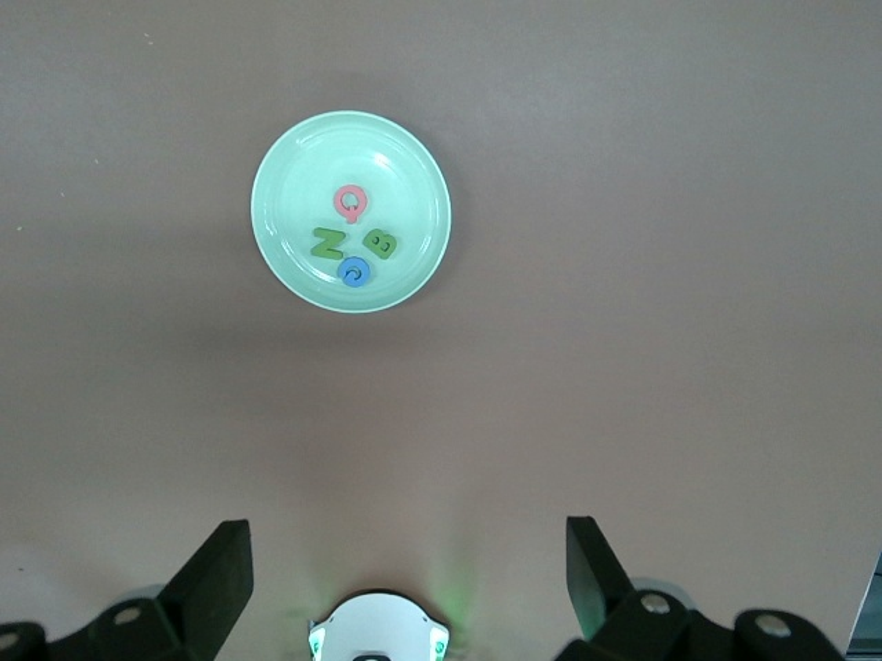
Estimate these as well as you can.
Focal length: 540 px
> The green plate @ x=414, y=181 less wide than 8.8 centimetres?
nope
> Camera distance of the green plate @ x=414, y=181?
Relative to the camera, the green plate @ x=414, y=181 sits at a depth of 0.538 metres.
